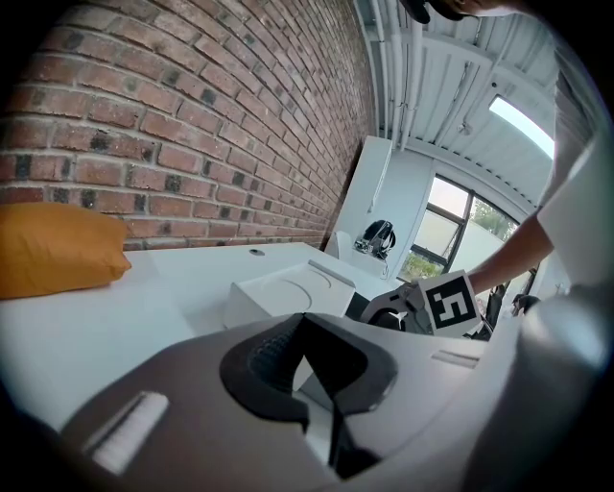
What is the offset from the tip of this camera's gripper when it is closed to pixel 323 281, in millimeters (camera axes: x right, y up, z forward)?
(36, -27, 195)

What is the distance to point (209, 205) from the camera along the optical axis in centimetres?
37.9

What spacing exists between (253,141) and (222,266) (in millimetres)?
401

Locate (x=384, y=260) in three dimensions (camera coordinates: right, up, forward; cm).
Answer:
(83.8, -17.8, 138.6)

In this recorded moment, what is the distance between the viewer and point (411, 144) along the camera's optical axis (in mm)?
1899

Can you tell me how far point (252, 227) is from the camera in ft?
1.891

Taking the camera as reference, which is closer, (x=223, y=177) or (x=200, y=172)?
(x=200, y=172)

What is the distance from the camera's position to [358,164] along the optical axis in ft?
4.162

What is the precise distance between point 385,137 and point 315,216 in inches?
80.79

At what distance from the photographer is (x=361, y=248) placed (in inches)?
55.45

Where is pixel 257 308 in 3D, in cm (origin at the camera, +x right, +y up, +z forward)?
(-5.3, -7.6, 15.5)

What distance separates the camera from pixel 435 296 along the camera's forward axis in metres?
0.150

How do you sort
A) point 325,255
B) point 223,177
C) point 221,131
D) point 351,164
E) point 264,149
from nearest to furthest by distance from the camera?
point 221,131
point 223,177
point 264,149
point 325,255
point 351,164

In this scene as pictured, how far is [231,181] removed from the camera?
0.407 m

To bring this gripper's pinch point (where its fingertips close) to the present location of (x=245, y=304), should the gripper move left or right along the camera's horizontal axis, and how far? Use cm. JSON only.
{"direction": "left", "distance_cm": 8.0}

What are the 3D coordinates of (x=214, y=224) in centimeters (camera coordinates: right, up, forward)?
(-28.5, 6.2, 42.0)

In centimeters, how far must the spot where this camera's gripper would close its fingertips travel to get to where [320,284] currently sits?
17.8

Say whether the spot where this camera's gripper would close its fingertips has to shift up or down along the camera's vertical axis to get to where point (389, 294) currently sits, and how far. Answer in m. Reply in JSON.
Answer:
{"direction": "down", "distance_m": 0.029}

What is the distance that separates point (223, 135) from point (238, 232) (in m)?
0.330

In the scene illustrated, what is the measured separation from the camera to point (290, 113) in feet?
1.494

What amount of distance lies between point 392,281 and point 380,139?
7.169 feet

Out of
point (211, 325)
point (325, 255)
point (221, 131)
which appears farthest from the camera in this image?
point (325, 255)

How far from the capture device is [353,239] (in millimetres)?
1357

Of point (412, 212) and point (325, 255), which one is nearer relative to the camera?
point (325, 255)

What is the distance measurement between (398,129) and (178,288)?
2729 millimetres

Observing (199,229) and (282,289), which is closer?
(282,289)

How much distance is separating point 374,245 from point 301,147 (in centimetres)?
127.4
